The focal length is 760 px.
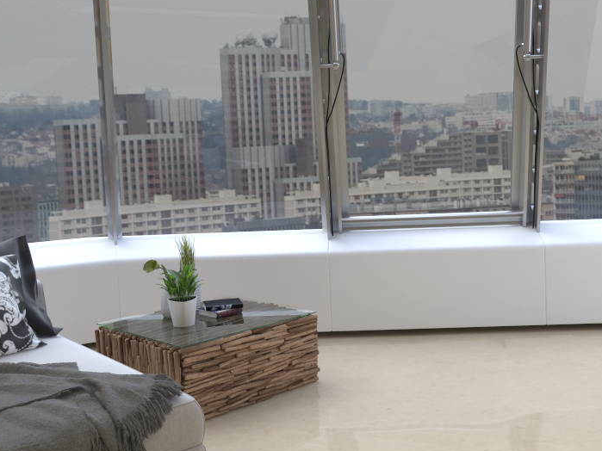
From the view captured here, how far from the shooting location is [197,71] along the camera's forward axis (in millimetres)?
5600

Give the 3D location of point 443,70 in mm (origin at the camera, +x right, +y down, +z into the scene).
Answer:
(1035, -1127, 5445)

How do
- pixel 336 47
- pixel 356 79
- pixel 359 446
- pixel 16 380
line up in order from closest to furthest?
1. pixel 16 380
2. pixel 359 446
3. pixel 336 47
4. pixel 356 79

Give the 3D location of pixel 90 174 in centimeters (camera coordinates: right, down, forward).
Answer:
(-159, -39, 590)

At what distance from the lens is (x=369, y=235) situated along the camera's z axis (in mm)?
5703

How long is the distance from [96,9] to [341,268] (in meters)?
2.53

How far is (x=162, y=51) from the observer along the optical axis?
556 cm

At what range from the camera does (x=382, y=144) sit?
18.7ft

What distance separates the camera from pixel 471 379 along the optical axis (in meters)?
4.47

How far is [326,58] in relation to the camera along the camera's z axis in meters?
5.45

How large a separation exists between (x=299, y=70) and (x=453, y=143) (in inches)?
50.0

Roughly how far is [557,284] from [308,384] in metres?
2.02

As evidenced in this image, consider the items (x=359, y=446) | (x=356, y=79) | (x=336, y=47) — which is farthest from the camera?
(x=356, y=79)

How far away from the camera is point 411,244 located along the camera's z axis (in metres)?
5.52

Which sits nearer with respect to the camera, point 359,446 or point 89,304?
point 359,446

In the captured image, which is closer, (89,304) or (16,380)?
(16,380)

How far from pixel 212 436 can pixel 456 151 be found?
291 cm

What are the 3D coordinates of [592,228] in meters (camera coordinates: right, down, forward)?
(2.15, 0.02, 5.52)

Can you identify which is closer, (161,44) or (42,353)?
(42,353)

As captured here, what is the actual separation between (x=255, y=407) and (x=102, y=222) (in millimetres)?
2485

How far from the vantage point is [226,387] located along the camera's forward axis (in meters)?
4.12

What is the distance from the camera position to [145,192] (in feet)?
19.7

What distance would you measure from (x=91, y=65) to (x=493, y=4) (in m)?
2.92
